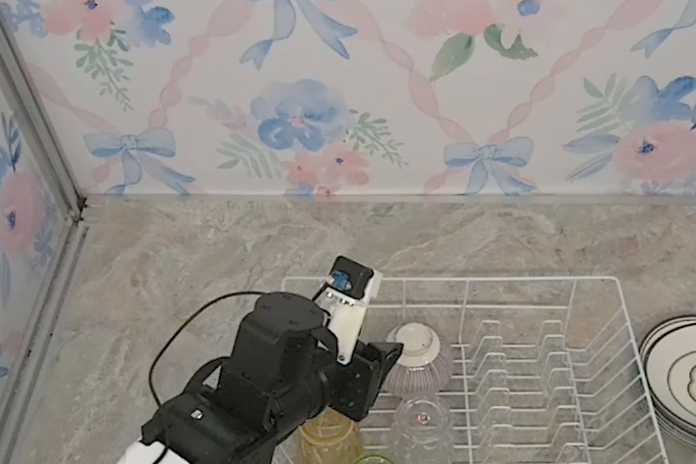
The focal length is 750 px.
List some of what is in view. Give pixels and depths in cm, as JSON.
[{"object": "clear glass cup", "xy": [422, 426], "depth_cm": 85.4}]
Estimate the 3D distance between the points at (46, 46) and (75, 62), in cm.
4.2
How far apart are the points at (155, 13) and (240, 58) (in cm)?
12.6
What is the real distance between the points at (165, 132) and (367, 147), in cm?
31.7
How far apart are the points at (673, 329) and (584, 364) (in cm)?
13.3
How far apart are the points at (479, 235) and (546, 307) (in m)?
0.166
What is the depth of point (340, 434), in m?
0.846
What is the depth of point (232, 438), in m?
0.556
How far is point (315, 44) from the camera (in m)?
1.048
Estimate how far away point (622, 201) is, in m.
1.252
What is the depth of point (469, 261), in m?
1.154
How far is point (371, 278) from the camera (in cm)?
68.1
